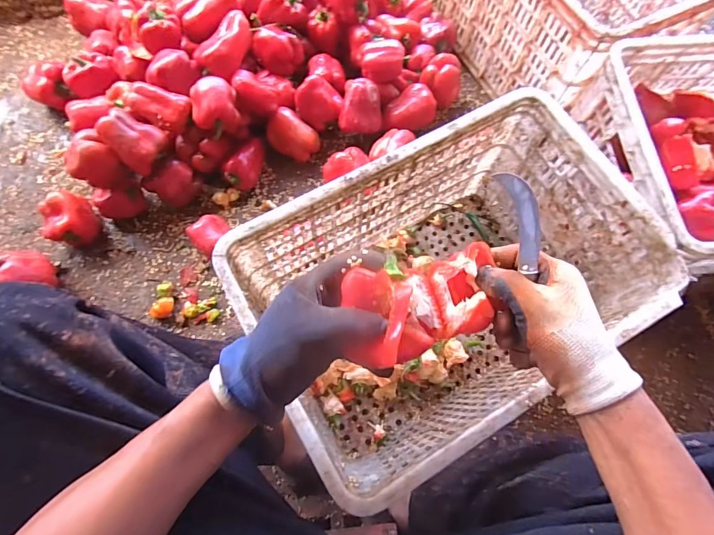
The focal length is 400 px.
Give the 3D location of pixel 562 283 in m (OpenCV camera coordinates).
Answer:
(0.174, 0.013, 0.337)

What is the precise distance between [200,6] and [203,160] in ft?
1.04

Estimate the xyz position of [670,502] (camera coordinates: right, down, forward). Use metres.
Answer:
(0.213, 0.160, 0.270)

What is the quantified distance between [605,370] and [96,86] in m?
1.09

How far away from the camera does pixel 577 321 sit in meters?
0.32

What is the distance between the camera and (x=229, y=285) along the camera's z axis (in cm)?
46.8

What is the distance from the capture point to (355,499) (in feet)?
1.33

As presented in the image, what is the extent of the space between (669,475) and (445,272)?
0.694 ft

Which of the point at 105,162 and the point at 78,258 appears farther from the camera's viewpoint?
the point at 78,258

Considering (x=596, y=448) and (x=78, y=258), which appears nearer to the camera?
(x=596, y=448)

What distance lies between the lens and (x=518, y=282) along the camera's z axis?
0.34m

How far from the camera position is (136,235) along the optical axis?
0.84 meters

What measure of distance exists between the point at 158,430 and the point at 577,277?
0.36 metres

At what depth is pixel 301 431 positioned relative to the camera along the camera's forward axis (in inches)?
16.86

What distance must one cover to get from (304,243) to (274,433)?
276 millimetres

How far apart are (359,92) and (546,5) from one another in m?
0.35

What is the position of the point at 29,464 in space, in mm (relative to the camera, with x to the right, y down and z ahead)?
(-260, 157, 319)

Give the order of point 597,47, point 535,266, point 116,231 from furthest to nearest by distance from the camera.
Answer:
point 116,231
point 597,47
point 535,266

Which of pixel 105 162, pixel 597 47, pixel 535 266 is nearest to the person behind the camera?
pixel 535 266

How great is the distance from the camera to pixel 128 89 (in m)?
0.77

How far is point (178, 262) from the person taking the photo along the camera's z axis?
0.81m

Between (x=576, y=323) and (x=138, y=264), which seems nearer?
(x=576, y=323)

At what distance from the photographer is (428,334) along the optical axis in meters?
0.36
